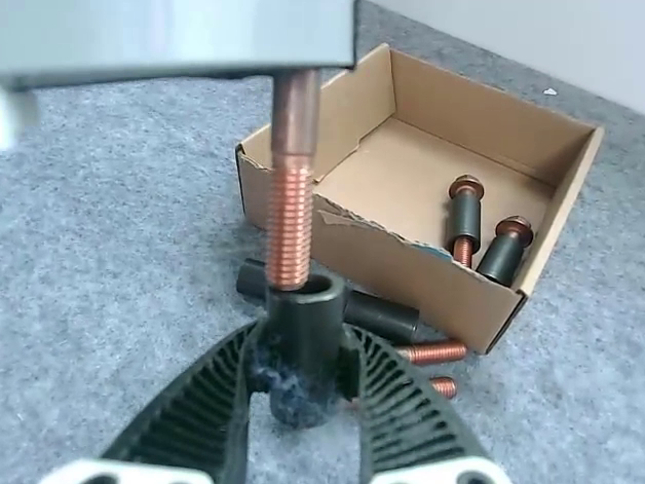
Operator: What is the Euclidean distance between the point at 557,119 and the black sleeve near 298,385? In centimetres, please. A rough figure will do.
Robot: About 26 centimetres.
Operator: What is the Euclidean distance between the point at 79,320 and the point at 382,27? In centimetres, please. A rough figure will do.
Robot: About 40 centimetres.
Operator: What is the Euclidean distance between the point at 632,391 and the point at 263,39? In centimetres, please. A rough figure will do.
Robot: About 23 centimetres.
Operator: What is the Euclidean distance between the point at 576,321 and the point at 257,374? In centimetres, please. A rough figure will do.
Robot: About 20 centimetres.
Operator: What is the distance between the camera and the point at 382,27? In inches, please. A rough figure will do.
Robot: About 19 inches.
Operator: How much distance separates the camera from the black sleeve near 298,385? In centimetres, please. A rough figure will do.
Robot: About 10 centimetres.
